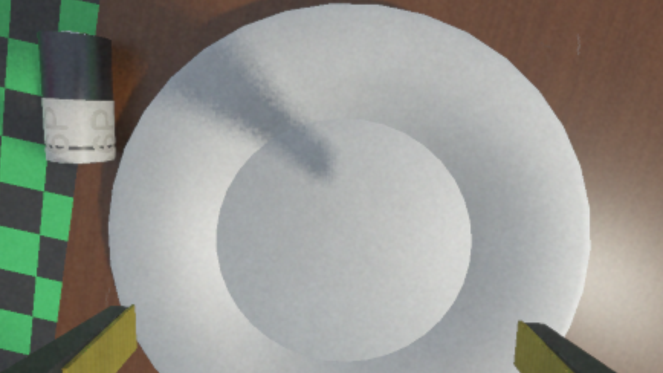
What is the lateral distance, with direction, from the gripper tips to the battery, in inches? left: 3.8
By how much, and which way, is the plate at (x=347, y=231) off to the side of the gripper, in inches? right: 0.4
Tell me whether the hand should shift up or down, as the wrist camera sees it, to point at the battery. up
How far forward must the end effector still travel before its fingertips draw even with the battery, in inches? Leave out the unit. 2.1
